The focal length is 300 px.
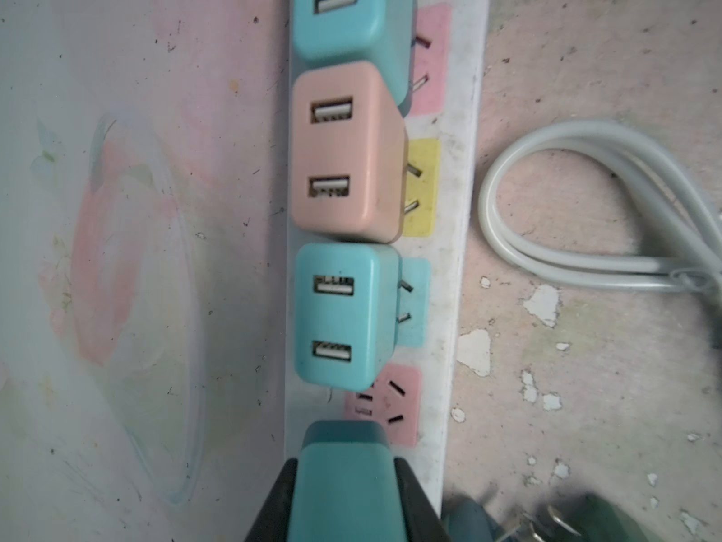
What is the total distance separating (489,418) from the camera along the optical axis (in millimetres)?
147

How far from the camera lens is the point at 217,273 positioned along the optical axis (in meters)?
0.194

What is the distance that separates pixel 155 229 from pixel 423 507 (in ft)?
0.745

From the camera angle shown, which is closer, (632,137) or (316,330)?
(316,330)

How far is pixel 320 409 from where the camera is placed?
14.1cm

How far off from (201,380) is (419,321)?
168mm

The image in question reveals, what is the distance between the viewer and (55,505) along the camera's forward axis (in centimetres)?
27.7

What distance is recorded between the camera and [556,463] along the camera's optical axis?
13.9cm

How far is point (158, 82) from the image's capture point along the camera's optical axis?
20.0cm

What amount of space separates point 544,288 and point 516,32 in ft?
0.330

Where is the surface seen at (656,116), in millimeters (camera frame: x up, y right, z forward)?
(53, 110, 125)

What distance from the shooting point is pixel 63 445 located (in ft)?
0.866

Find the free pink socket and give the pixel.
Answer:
(392, 407)

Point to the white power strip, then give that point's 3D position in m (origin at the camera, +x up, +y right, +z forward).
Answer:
(455, 281), at (-0.005, 0.037, 0.121)

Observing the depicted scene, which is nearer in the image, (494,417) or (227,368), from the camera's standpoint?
(494,417)

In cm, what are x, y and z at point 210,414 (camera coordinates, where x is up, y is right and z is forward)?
(-9.6, -10.8, 20.4)

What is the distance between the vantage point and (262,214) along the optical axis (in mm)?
181

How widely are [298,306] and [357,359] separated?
0.075 feet

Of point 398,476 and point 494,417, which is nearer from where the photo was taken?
point 398,476
